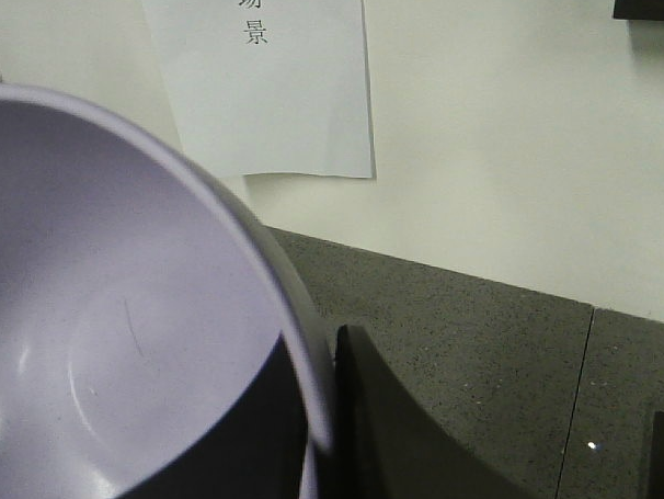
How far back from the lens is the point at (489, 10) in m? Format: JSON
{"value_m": 0.416}

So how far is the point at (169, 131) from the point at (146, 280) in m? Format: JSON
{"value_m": 0.586}

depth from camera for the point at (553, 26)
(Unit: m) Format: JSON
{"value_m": 0.401}

